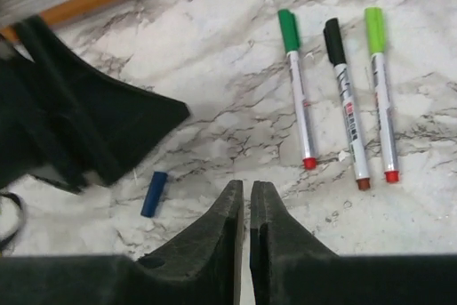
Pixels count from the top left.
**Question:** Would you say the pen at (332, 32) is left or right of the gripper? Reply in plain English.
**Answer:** To reach the pen at (332, 32), the hand has to go right.

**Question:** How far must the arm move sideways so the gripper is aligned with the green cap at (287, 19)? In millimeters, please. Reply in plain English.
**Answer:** Measured left/right from the fingertips, the green cap at (287, 19) sits 26 millimeters to the right.

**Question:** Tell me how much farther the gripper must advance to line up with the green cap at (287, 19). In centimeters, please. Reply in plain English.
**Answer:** Ignoring sideways offset, the green cap at (287, 19) is ahead of the fingertips along the approach axis by 21.1 centimeters.

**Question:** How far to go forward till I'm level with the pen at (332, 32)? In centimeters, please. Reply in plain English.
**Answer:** The approach depth from the fingertips to the pen at (332, 32) is about 18.7 centimeters.

